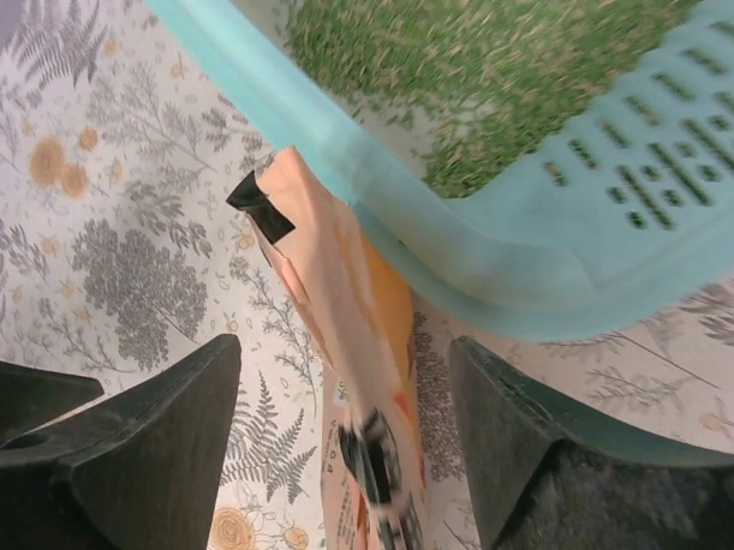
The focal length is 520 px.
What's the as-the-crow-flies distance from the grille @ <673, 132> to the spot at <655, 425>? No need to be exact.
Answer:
17 centimetres
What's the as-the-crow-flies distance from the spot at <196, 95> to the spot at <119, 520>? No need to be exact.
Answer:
39 centimetres
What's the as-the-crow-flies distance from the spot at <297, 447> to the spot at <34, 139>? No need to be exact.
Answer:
37 centimetres
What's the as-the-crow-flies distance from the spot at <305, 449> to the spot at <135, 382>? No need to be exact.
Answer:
16 centimetres
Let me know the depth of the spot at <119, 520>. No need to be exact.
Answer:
7 centimetres
